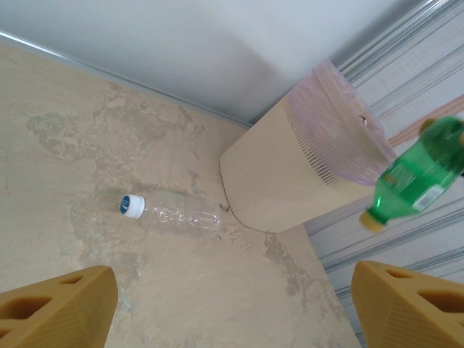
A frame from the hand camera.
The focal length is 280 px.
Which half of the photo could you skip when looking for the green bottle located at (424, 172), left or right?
Left
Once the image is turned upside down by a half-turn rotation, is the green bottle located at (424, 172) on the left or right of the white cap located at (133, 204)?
Left
